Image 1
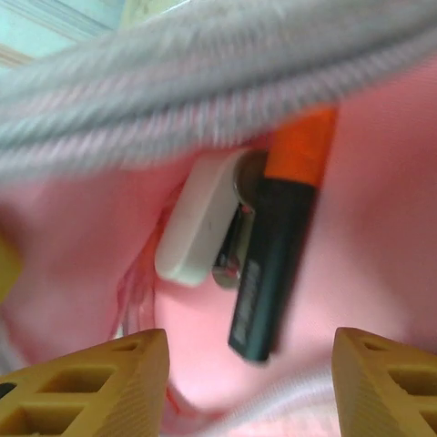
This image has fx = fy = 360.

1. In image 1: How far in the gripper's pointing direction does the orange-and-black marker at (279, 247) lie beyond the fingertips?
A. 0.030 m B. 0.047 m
B. 0.047 m
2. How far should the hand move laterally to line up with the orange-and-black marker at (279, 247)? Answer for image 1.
right: 0.009 m
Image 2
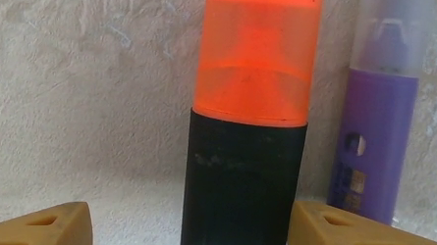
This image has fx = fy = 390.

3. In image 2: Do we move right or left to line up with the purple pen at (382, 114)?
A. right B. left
A. right
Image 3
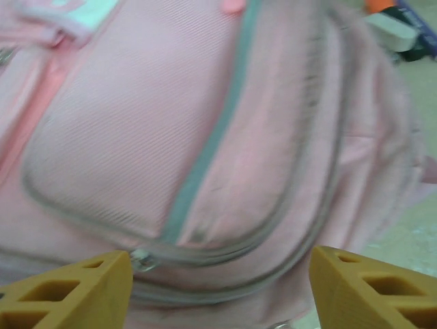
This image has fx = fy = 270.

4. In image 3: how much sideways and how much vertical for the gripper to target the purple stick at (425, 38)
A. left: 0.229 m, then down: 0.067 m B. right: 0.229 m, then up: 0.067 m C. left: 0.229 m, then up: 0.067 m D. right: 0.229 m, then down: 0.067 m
B. right: 0.229 m, then up: 0.067 m
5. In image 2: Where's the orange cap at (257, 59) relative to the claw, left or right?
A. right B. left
A. right
